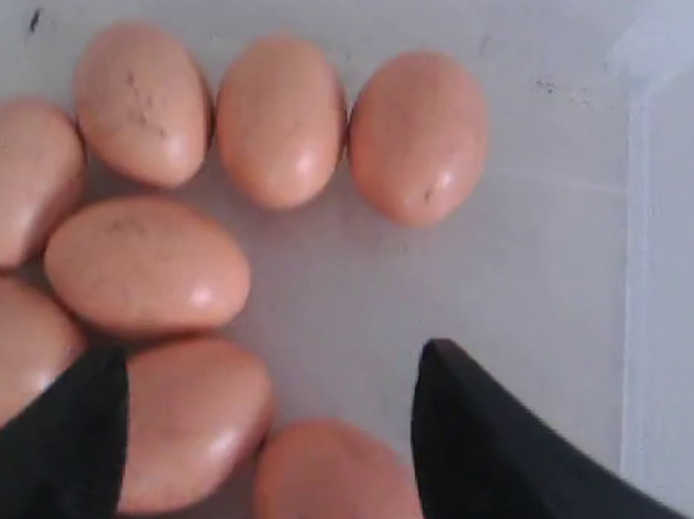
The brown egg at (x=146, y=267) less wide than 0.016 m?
No
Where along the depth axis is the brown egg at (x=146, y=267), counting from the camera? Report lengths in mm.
196
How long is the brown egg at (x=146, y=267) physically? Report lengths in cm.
5.6
